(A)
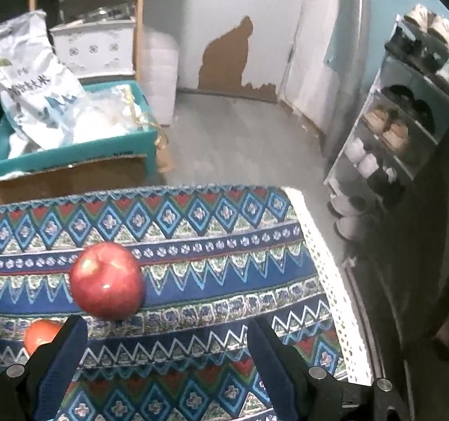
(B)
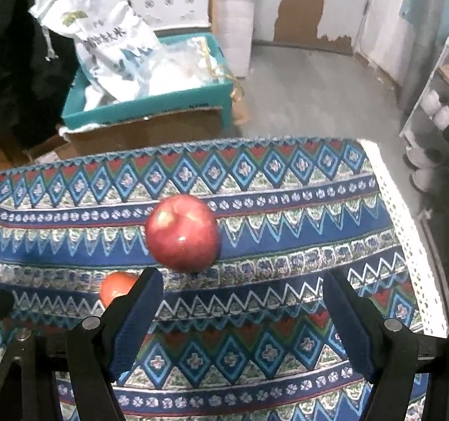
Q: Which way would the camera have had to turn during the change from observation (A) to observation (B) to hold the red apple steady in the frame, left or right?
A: Right.
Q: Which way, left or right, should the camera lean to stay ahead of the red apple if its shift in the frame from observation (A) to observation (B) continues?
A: Right.
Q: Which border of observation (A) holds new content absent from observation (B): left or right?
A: Right.
